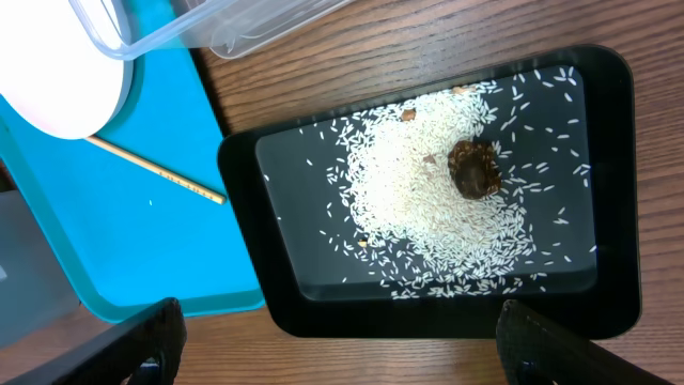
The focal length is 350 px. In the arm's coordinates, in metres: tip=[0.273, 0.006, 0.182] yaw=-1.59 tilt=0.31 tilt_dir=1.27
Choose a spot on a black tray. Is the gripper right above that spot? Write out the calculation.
Black tray: at (590, 299)
Going straight down, the gripper lands at: (412, 157)
Offset right in the picture ≈ 0.136 m
Offset up in the picture ≈ -0.093 m
Picture right, in the arm's axes = (cos(yaw), sin(yaw)) = (cos(-1.59), sin(-1.59)) = (-0.019, -1.000)
Picture up, in the arm's axes = (-sin(yaw), cos(yaw)) = (1.000, -0.019)
Move = offset right · picture right + offset up · picture up = 0.136 · (-0.019, -1.000) + (-0.093) · (1.000, -0.019) = (-0.096, -0.134) m
Goal = tip + move = (0.273, 0.006) + (-0.096, -0.134) = (0.177, -0.128) m
Distance to move = √((-0.096)² + (-0.134)²) = 0.165 m
Lined up (within 0.02 m)? 0.165 ≥ 0.02, so no
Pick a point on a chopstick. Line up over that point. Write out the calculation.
Chopstick: at (182, 181)
Going straight down, the gripper lands at: (412, 157)
Offset right in the picture ≈ -0.219 m
Offset up in the picture ≈ -0.041 m
Picture right, in the arm's axes = (cos(yaw), sin(yaw)) = (cos(-1.59), sin(-1.59)) = (-0.019, -1.000)
Picture up, in the arm's axes = (-sin(yaw), cos(yaw)) = (1.000, -0.019)
Move = offset right · picture right + offset up · picture up = -0.219 · (-0.019, -1.000) + (-0.041) · (1.000, -0.019) = (-0.037, 0.220) m
Goal = tip + move = (0.273, 0.006) + (-0.037, 0.220) = (0.236, 0.226) m
Distance to move = √((-0.037)² + 0.220²) = 0.223 m
Lined up already (within 0.02 m)? 0.223 ≥ 0.02, so no
